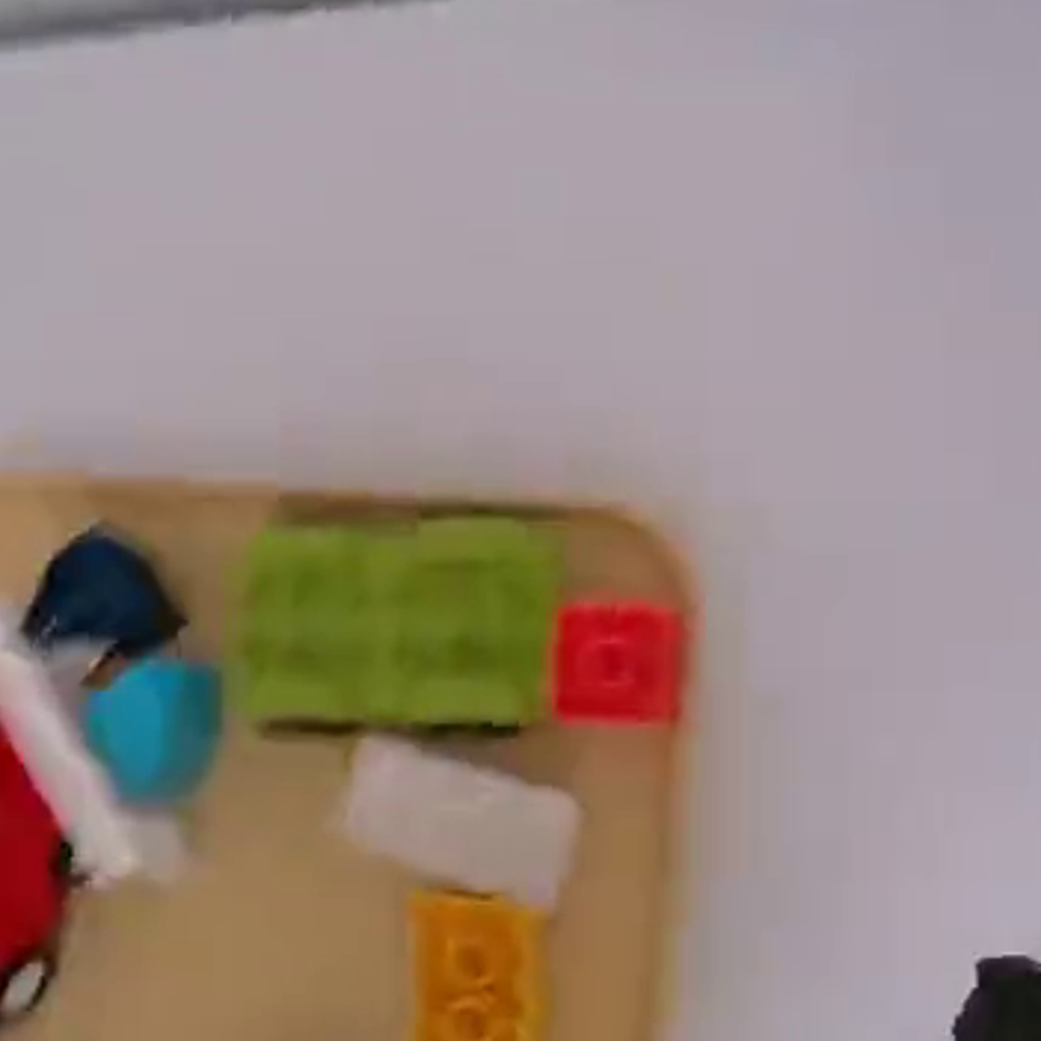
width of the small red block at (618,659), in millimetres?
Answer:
around 35 millimetres
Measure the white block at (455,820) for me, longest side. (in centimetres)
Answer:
around 6.5 centimetres
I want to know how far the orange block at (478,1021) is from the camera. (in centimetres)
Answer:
around 30.5 centimetres
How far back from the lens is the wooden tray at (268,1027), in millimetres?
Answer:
around 346 millimetres
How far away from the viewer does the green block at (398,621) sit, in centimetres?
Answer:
around 32.2 centimetres
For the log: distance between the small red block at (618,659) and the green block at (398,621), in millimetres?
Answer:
around 61 millimetres
